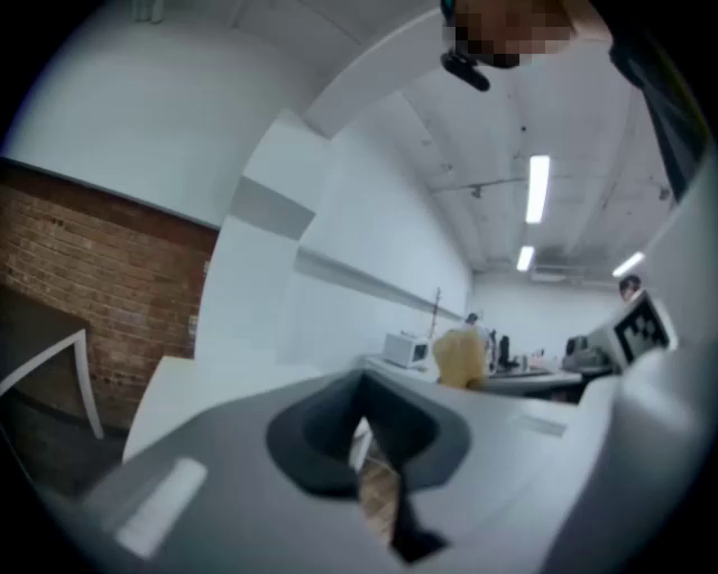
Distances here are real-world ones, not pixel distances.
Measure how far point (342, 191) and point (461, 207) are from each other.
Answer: 2282 millimetres.
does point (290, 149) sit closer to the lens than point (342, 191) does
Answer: Yes.
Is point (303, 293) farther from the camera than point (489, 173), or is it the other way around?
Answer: Point (489, 173).
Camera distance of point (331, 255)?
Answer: 1071 millimetres.
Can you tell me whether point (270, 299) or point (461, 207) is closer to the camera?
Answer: Point (270, 299).
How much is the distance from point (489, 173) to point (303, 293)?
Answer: 2709 millimetres.
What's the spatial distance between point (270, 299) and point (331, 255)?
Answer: 467 millimetres.
